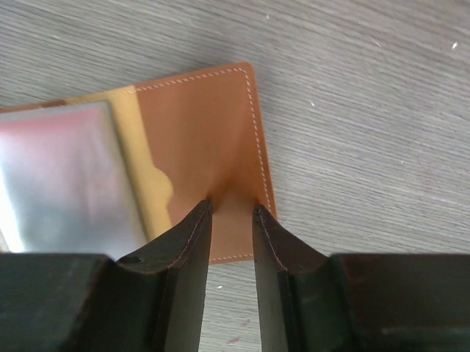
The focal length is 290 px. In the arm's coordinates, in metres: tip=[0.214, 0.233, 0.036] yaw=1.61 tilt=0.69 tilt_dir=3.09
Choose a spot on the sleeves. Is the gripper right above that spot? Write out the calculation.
Sleeves: pixel (59, 176)
Spot straight below the gripper: (228, 200)
Offset right in the image: about -0.089 m
Offset up in the image: about 0.017 m
Image right, in the arm's axes = (cos(yaw), sin(yaw)) = (cos(1.61), sin(1.61)) = (-0.039, 0.999)
Image up, in the arm's axes = (-sin(yaw), cos(yaw)) = (-0.999, -0.039)
Move = offset right * image right + offset up * image up = -0.089 * (-0.039, 0.999) + 0.017 * (-0.999, -0.039) = (-0.014, -0.090) m
Goal = tip + move = (0.214, 0.233) + (-0.014, -0.090) = (0.200, 0.143) m
Distance to move = sqrt((-0.014)^2 + (-0.090)^2) = 0.091 m
Lined up (within 0.02 m)? 0.091 >= 0.02, so no
